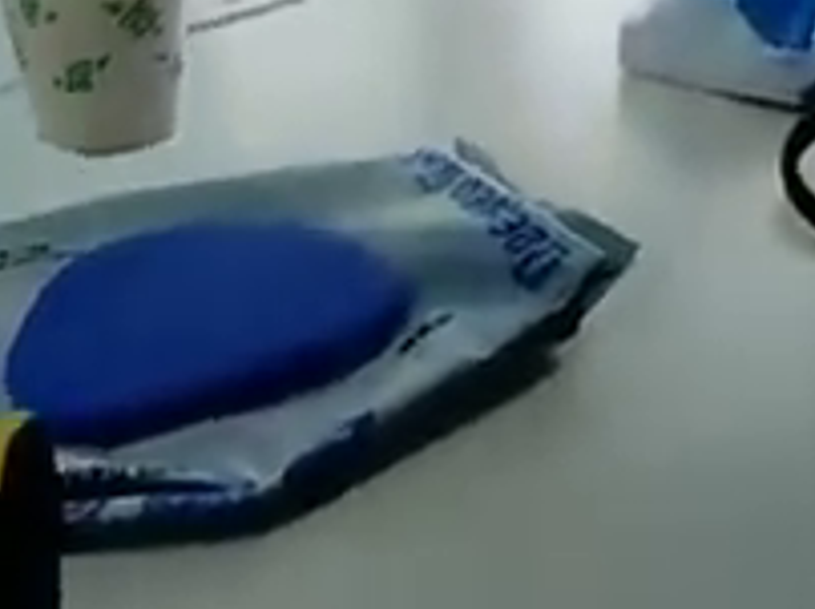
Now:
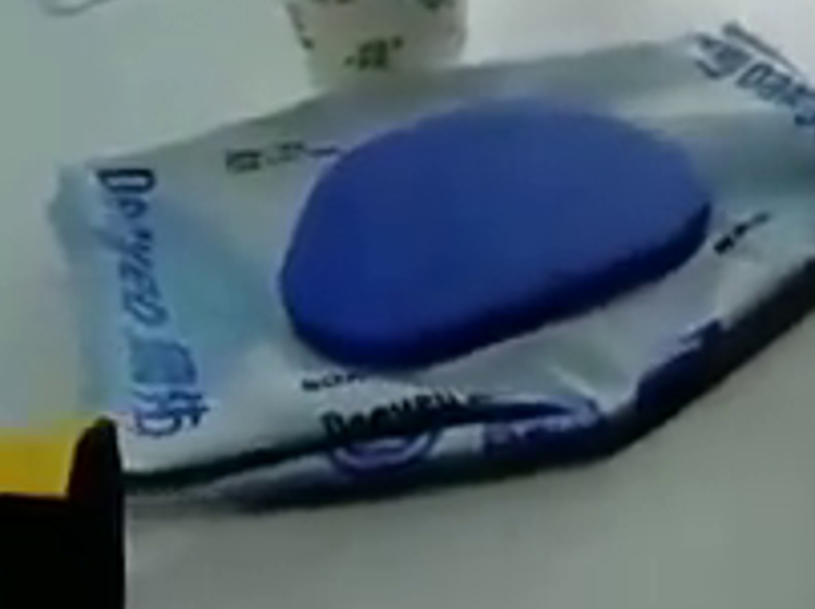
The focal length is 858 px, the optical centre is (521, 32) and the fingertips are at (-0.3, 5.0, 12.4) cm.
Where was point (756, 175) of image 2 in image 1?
[447, 281]
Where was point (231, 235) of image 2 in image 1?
out of view
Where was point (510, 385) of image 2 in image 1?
[182, 462]
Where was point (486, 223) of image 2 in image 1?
[190, 320]
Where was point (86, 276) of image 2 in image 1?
out of view
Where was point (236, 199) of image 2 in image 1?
out of view
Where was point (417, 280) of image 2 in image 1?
[122, 367]
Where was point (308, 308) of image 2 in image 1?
[25, 388]
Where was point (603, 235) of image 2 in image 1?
[294, 334]
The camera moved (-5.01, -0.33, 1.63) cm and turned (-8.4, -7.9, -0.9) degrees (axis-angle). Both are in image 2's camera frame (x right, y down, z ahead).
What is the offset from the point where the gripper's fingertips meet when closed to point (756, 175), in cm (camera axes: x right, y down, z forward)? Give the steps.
Match in image 1: (447, 281)
Lens distortion: small
With the camera's turn undone = (447, 281) rotated by (8.4, 7.9, 0.9) degrees = (563, 148)
Parallax in x = 563 - 756 = -193 px
Pixels from centre = 563 - 521 = 42 px
Depth = (focal length * move right - pixels from centre * move ahead) / parallax = (858 * (-5.01) - 42 * 1.63) / (-193) = (-4298.58 - 68.46) / (-193) = -4367.04 / (-193) = 22.6 cm
Right of the camera ≈ 6.4 cm
Down from the camera ≈ 3.9 cm
From the fingertips = (right, down, depth) - fingertips = (6.4, 3.9, 22.6) - (-0.3, 5.0, 12.4) = (6.7, -1.1, 10.2) cm
Between the fingers? no
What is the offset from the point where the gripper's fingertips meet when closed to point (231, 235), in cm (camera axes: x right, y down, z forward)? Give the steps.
Match in image 1: out of view, so can't triangulate
Estimated depth ≈ 20.4 cm
Right of the camera ≈ -7.3 cm
Down from the camera ≈ 5.1 cm
From the fingertips = (right, down, depth) - fingertips = (-7.3, 5.1, 20.4) - (-0.3, 5.0, 12.4) = (-7.0, 0.1, 8.0) cm
Between the fingers? no
